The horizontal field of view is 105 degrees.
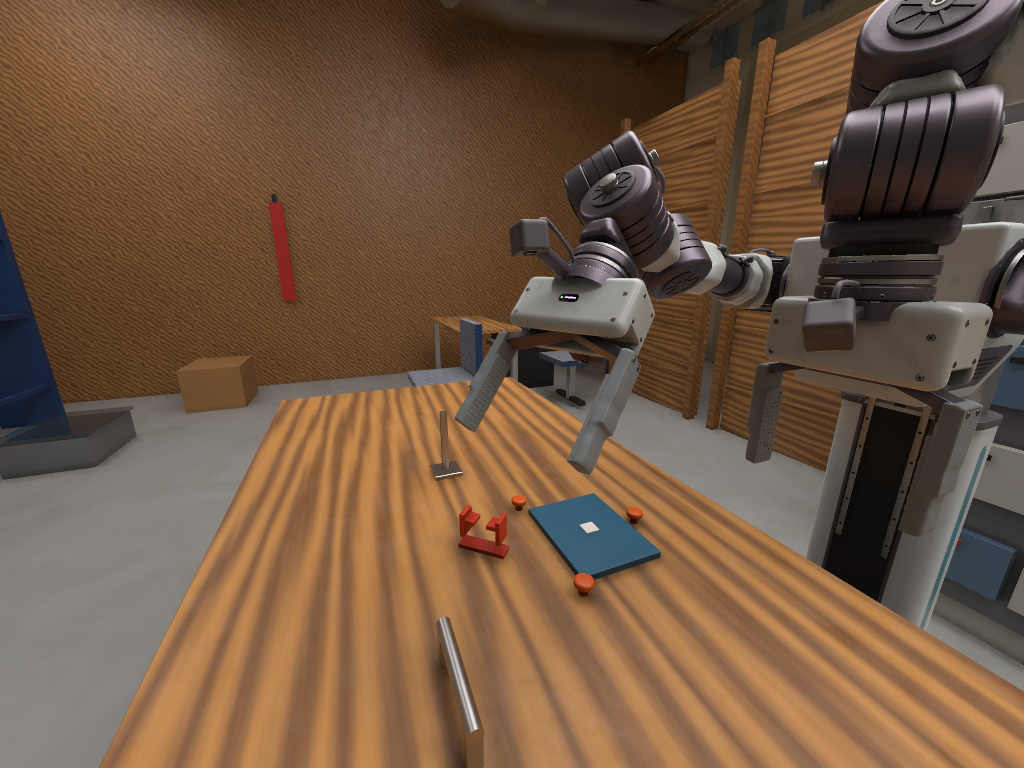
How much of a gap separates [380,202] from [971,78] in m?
4.711

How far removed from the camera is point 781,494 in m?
2.140

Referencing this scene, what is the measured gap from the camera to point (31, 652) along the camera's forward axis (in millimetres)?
1246

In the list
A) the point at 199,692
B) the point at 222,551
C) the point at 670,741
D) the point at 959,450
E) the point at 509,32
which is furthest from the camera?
the point at 509,32

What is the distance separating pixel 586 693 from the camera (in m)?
0.403

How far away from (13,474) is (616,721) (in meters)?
3.605

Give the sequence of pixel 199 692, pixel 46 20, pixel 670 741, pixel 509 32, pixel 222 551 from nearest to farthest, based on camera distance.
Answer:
pixel 670 741 < pixel 199 692 < pixel 222 551 < pixel 46 20 < pixel 509 32

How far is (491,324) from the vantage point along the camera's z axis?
11.803 ft

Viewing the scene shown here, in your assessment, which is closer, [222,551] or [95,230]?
[222,551]

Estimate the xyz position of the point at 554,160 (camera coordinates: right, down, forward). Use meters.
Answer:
(0.528, -2.777, 4.866)

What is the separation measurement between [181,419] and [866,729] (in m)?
4.231

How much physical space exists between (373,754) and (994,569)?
1.837 m

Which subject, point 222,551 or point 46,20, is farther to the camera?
point 46,20

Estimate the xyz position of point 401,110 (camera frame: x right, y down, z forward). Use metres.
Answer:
(-1.161, -2.874, 4.116)

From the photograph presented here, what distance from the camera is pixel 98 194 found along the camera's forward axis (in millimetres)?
3411

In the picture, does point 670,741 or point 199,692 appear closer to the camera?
point 670,741

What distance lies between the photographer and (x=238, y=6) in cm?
345.5

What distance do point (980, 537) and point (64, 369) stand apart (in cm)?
611.0

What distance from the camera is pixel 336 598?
1.713 feet

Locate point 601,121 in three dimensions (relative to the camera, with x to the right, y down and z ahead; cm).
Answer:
(113.6, -333.3, 497.3)

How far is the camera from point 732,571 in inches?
22.40

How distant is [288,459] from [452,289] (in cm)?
409.0

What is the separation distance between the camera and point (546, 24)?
395.0cm
